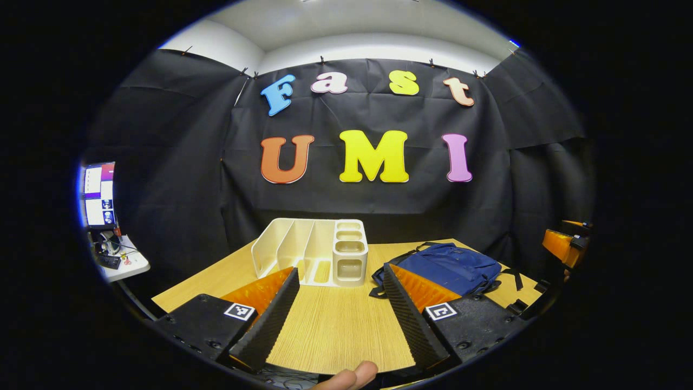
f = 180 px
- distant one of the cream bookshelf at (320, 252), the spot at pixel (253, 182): spot at pixel (253, 182)
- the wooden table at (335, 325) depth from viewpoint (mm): 276
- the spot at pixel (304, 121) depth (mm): 835
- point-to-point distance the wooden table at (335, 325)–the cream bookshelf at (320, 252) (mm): 381
